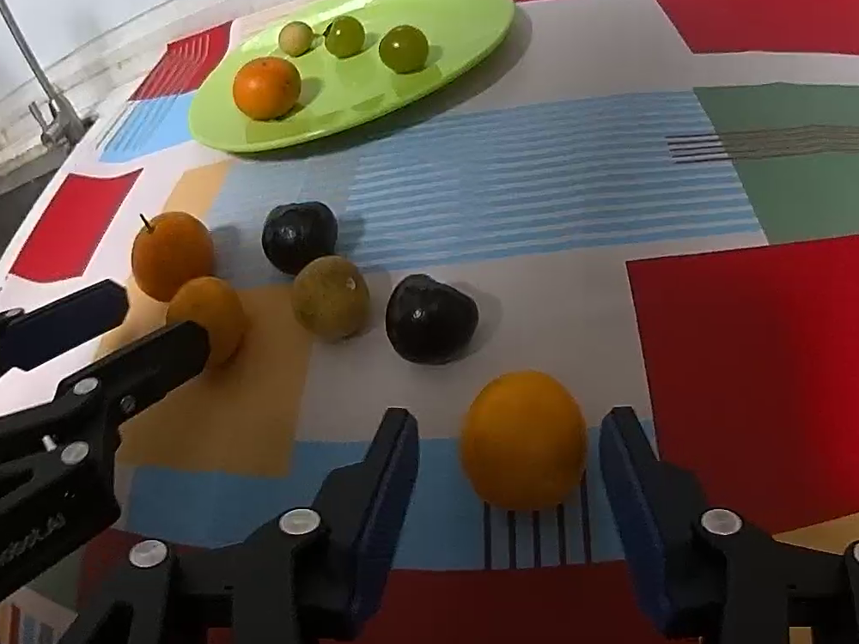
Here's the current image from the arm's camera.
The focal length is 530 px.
In top-left-origin pixel coordinates, would checking whether the y of the orange at x=522, y=446 is below the y of the green fruit at x=403, y=51 numerically return true?
[1] yes
[2] no
Answer: 2
If the photo were a map with north at the top, would the green fruit at x=403, y=51 be north of the dark fruit at x=431, y=318?
[1] no
[2] yes
Answer: 2
